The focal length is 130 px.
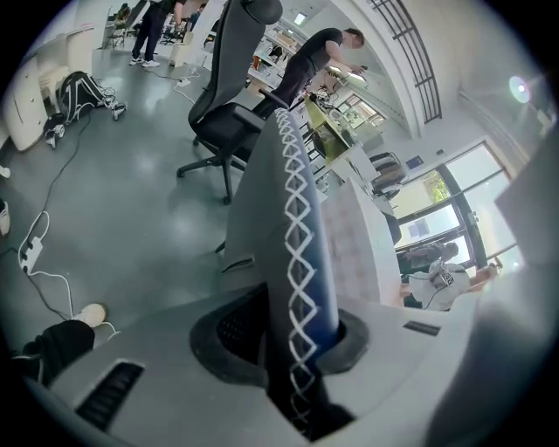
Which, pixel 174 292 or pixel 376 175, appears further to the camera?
pixel 376 175

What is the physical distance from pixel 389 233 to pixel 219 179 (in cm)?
130.7

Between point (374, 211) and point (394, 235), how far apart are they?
98.1 cm

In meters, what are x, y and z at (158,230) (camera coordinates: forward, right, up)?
(0.593, -0.685, -0.044)

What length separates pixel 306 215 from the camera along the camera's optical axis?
2.93 inches

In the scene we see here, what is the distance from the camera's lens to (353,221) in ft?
1.409

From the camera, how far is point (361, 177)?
2.797 ft

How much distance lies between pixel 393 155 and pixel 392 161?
7.13 inches

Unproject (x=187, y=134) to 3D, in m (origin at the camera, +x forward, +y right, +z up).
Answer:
(0.892, -0.811, 0.782)

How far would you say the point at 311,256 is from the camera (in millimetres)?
67

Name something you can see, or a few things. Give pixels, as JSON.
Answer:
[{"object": "backrest", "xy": [297, 254]}]

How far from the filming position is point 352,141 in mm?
1162

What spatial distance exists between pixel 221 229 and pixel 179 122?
1.120 meters

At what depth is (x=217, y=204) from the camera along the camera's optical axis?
0.883m

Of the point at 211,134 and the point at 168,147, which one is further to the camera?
the point at 168,147

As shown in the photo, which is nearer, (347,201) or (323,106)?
(347,201)

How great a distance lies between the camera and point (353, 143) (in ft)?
3.868

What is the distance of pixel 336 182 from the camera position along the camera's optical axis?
252.9 cm
